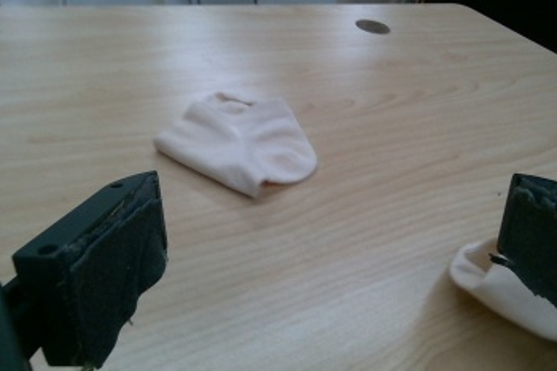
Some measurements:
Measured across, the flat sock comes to 9.8 cm.
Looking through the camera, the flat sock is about 23.8 cm away.
